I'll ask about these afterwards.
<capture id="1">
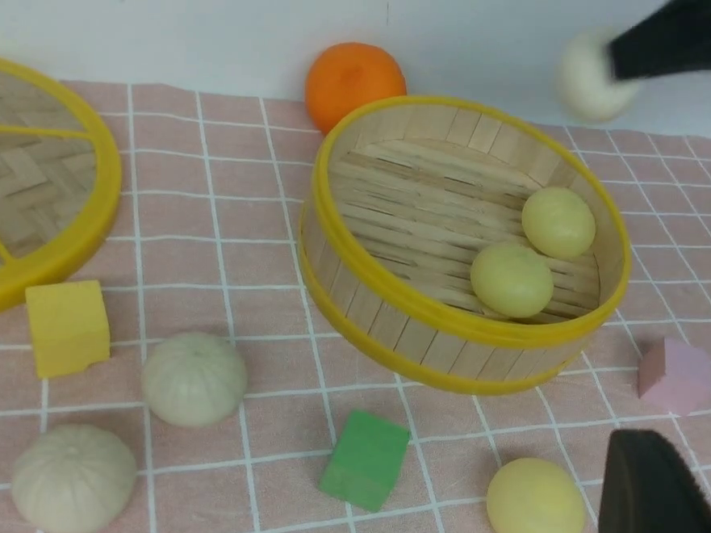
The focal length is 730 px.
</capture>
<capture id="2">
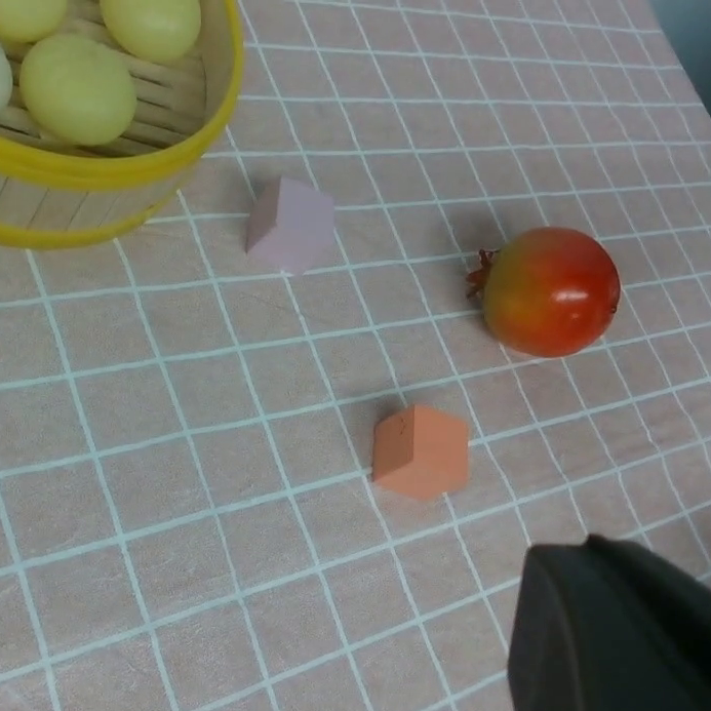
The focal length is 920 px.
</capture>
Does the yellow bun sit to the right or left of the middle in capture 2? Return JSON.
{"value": "left"}

